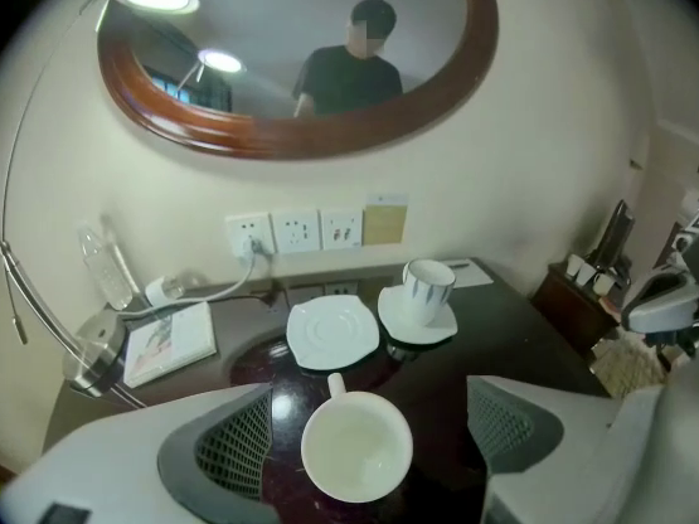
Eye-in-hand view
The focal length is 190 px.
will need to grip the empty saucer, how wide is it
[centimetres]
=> 14.5 cm.
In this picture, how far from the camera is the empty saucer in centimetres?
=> 29.7 cm.
